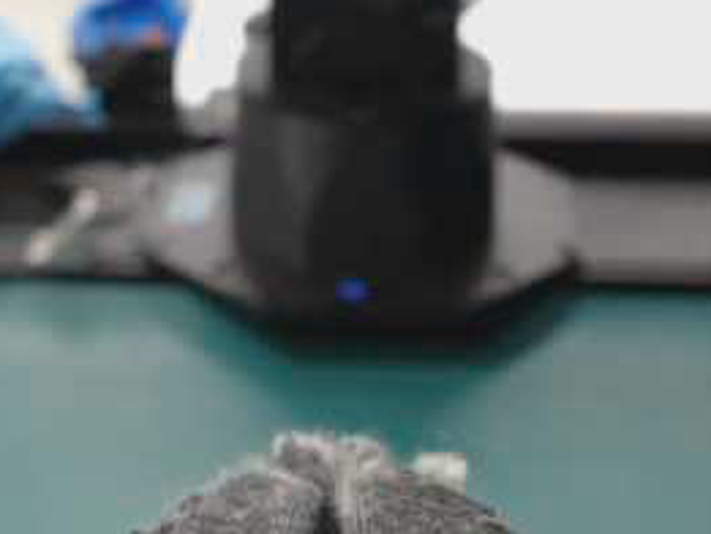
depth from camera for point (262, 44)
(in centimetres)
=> About 80.3 cm
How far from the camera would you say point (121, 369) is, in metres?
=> About 0.757 m
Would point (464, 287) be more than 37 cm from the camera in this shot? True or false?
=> True
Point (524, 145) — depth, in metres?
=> About 0.986 m
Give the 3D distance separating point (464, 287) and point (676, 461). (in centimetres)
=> About 14.1 cm
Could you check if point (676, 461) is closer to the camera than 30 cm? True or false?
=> False
